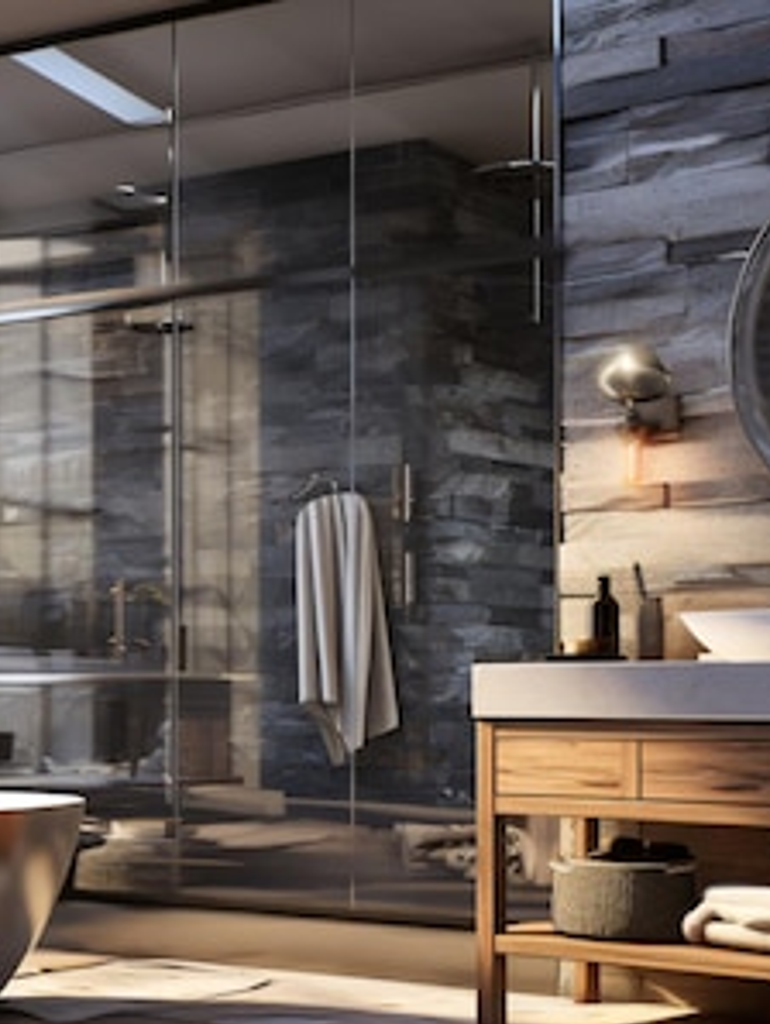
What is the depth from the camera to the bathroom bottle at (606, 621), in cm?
466.8
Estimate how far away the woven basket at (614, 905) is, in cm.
433.2
